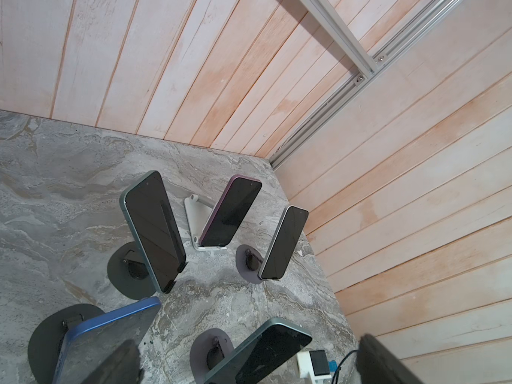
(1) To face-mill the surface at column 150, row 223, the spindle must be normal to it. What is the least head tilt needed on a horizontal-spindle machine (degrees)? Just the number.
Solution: 51
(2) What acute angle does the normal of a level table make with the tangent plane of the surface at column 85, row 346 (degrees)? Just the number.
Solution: 16
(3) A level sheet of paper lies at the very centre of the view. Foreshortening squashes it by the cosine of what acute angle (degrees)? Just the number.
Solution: 58
